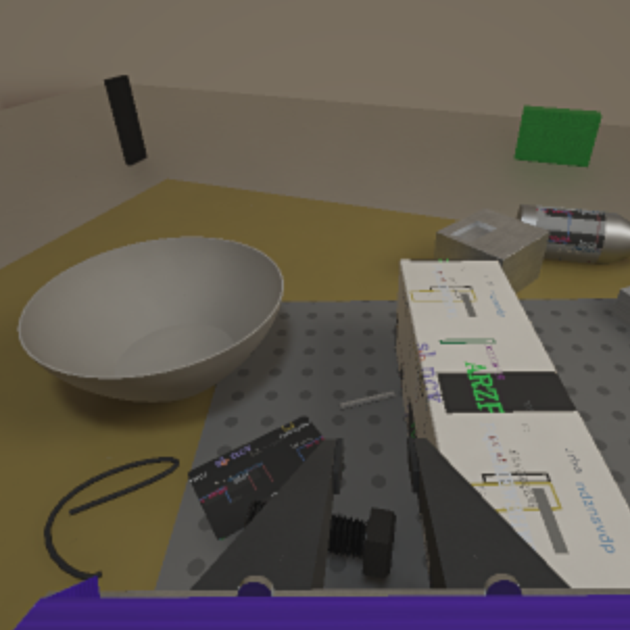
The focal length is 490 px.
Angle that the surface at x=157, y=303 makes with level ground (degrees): 49
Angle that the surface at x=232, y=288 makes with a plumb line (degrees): 37
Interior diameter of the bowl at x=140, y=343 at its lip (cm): 17.6
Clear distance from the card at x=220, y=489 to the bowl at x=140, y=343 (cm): 4.6
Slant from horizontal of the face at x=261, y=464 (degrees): 0
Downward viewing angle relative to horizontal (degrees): 36
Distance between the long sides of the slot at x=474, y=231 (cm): 2.3
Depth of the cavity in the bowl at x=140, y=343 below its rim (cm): 6.3
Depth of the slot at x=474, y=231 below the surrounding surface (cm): 0.5
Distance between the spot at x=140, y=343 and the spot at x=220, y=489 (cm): 16.5
